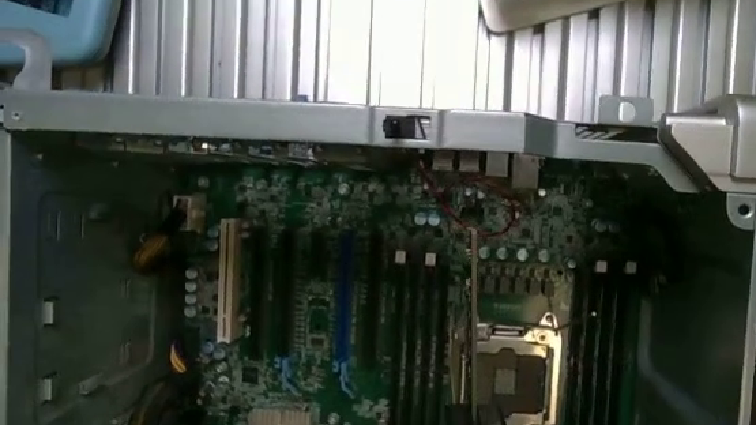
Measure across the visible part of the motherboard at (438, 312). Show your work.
Physical span ≈ 31.6 cm
Edges: (188, 329), (629, 300)
Apparent span = sqrt((629 - 188)^2 + (329 - 300)^2) = 442 px
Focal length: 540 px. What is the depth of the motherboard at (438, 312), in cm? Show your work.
Distance = focal length * physical span / apparent span = 540 * 31.6 / 442 = 38.6 cm
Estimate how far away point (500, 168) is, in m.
0.350
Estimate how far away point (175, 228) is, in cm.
32.7
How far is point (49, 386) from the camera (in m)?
0.262
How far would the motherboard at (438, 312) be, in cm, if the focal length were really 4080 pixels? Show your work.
Distance = focal length * physical span / apparent span = 4080 * 31.6 / 442 = 291.7 cm
